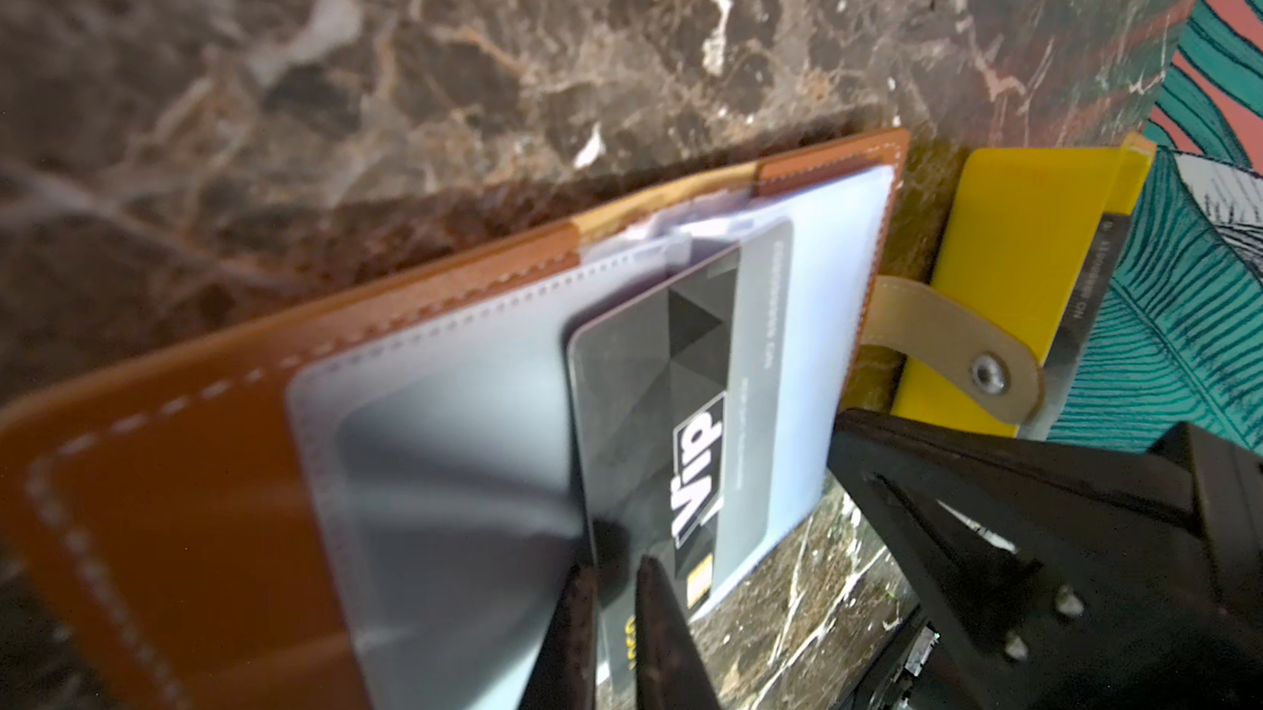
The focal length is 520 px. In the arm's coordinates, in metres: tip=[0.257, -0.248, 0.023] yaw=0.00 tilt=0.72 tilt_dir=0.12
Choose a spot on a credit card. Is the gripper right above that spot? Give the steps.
Credit card: pixel (656, 406)
Where the gripper would land: (567, 549)
Offset right in the image ≈ 0.010 m
Offset up in the image ≈ 0.033 m
Image right, in the arm's axes = (cos(yaw), sin(yaw)) = (cos(0.00), sin(0.00)) = (1.000, 0.000)
Image up, in the arm's axes = (-sin(yaw), cos(yaw)) = (0.000, 1.000)
Move = offset right × image right + offset up × image up = 0.010 × (1.000, 0.000) + 0.033 × (0.000, 1.000) = (0.010, 0.033) m
New position = tip + move = (0.257, -0.248) + (0.010, 0.033) = (0.267, -0.215) m
Distance to move = √(0.010² + 0.033²) = 0.034 m
Lined up (within 0.02 m)? 0.034 ≥ 0.02, so no
